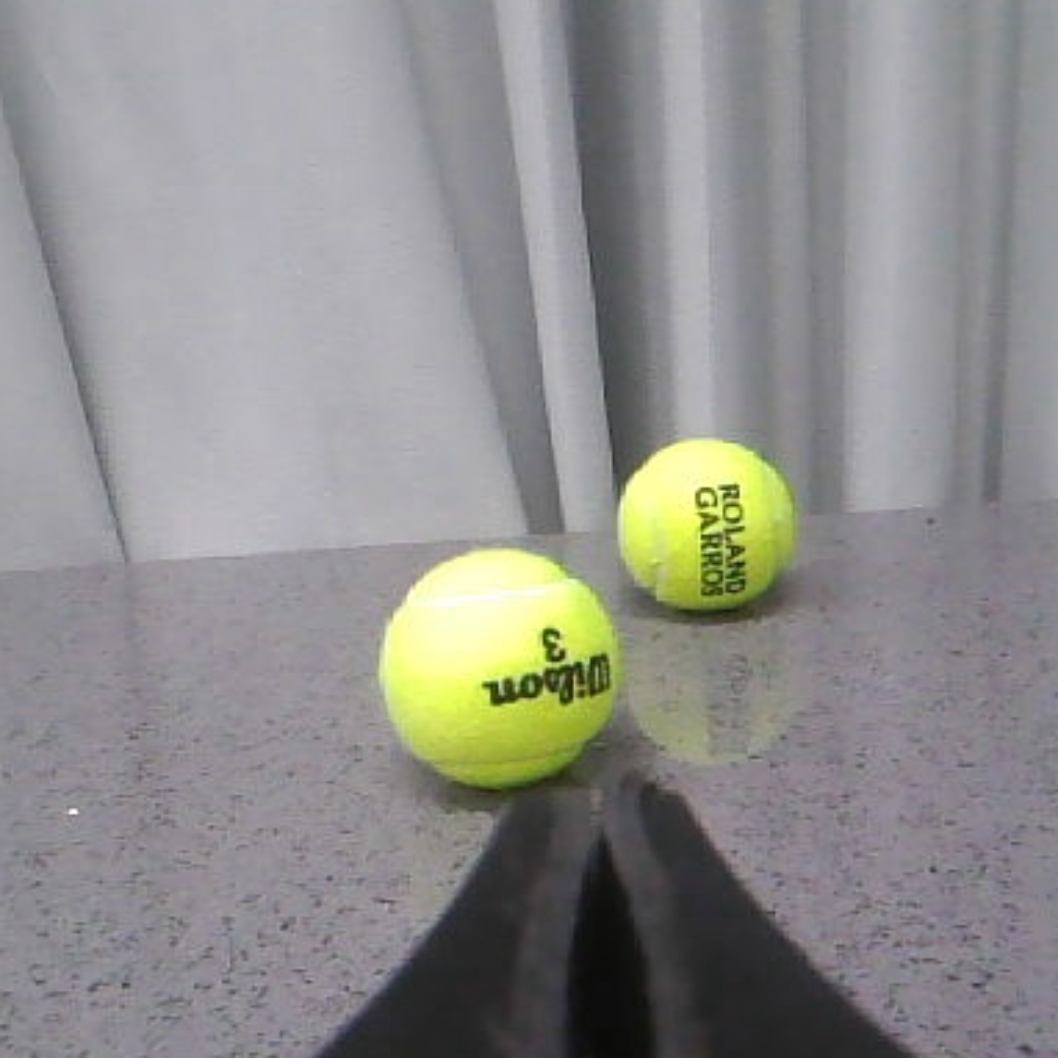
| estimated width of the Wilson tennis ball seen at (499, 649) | 0.066 meters |
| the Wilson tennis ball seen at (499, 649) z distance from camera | 0.361 meters |
